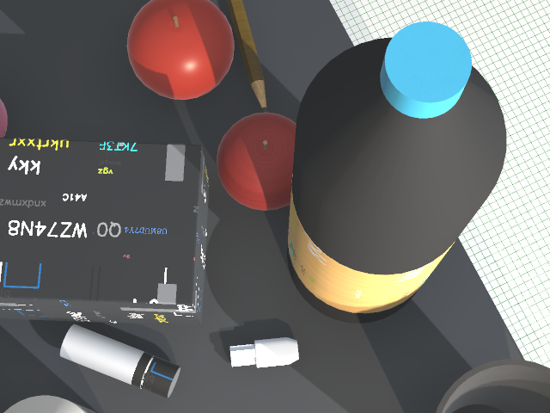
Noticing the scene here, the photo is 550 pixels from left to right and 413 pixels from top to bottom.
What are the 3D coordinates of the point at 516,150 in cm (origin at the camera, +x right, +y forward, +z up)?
(36.3, 158.5, 8.4)

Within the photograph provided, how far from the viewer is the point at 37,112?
0.688m

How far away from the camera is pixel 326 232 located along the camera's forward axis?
1.535 ft

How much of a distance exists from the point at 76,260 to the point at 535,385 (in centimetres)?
25.9

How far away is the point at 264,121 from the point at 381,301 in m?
0.133

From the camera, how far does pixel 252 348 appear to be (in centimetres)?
64.0

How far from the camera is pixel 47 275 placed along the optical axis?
57.8cm

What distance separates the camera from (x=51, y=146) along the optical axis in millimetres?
597

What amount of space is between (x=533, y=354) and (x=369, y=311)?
96.5 centimetres

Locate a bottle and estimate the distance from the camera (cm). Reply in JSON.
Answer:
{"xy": [388, 169], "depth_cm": 40.2}

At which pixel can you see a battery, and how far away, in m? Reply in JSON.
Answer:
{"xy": [119, 360], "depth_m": 0.626}

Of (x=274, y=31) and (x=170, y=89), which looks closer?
(x=170, y=89)

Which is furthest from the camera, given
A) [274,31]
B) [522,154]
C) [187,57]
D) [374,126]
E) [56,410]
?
[522,154]

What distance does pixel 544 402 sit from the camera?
0.581m

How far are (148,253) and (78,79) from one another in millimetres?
167

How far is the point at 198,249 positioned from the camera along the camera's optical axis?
60.2 cm

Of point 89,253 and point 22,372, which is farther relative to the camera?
point 22,372

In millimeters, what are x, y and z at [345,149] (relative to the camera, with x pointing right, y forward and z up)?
(27, 409, 22)

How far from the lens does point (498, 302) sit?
1.526 m
